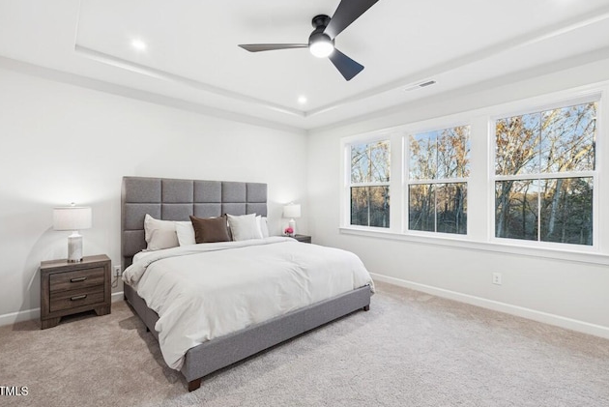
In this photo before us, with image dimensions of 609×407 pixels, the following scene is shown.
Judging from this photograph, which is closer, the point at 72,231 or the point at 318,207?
the point at 72,231

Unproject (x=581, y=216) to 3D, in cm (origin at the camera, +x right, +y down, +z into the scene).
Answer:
(268, 12, 284)

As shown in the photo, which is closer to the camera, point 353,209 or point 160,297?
point 160,297

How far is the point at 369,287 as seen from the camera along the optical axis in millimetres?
3203

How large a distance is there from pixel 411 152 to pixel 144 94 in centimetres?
362

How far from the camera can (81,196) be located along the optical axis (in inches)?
129

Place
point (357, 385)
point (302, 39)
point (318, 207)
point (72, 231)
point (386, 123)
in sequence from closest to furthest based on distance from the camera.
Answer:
point (357, 385)
point (302, 39)
point (72, 231)
point (386, 123)
point (318, 207)

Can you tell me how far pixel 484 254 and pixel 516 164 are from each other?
41.5 inches

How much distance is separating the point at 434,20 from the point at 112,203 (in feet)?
12.5

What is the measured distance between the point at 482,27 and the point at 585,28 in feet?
2.45

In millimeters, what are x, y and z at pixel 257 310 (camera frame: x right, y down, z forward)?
(-355, 815, 2233)

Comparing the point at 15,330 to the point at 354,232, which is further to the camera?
the point at 354,232

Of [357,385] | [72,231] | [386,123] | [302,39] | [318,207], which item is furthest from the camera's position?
[318,207]

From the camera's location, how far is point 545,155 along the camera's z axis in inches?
120

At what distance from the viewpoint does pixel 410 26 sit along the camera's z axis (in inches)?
95.9

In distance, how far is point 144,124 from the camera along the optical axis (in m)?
3.70

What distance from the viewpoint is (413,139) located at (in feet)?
13.6

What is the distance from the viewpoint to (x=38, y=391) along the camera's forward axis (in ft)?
6.16

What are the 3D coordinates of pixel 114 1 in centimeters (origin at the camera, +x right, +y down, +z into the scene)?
(-138, -146, 213)

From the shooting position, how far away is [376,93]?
3.77 m

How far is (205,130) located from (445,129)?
3288 mm

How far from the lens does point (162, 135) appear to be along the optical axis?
3.85 m

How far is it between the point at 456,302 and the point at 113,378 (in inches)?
136
